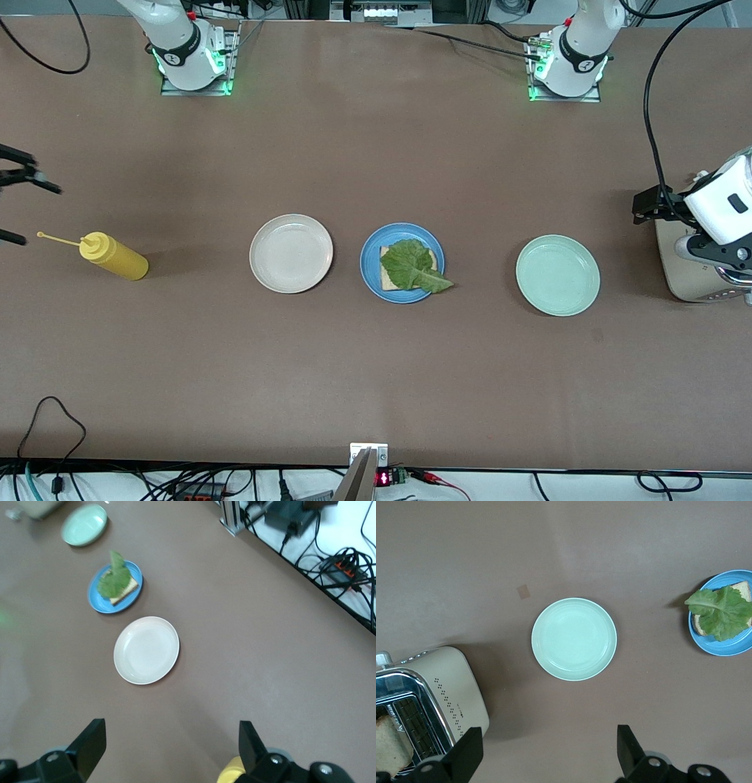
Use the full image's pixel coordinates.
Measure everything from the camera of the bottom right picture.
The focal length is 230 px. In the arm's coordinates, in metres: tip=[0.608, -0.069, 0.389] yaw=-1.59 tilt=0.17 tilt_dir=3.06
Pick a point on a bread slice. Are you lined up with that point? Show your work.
Bread slice: at (387, 751)
Where the gripper would land: (563, 629)
Gap right in the picture ≈ -0.310 m
Gap up in the picture ≈ -0.177 m
Picture right, in the arm's axes = (cos(yaw), sin(yaw)) = (cos(-1.59), sin(-1.59)) = (-0.019, -1.000)
Picture up, in the arm's axes = (-sin(yaw), cos(yaw)) = (1.000, -0.019)
Move = gap right × picture right + gap up × picture up = -0.310 × (-0.019, -1.000) + (-0.177) × (1.000, -0.019) = (-0.171, 0.313) m
Target = tip + move = (0.608, -0.069) + (-0.171, 0.313) = (0.437, 0.244) m
Distance to move = √((-0.171)² + 0.313²) = 0.357 m
Lined up (within 0.02 m)? 0.357 ≥ 0.02, so no
